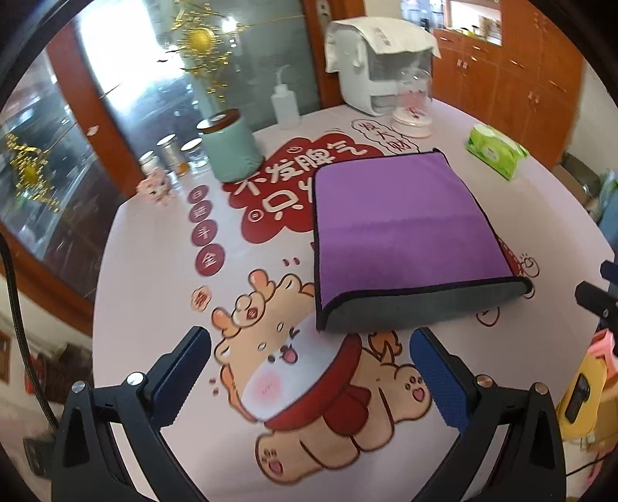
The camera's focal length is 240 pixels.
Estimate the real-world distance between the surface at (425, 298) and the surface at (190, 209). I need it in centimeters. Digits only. 45.7
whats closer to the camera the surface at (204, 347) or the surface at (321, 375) surface at (204, 347)
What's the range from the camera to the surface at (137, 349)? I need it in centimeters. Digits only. 28.9
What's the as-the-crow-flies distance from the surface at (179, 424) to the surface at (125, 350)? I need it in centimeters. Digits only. 16.5
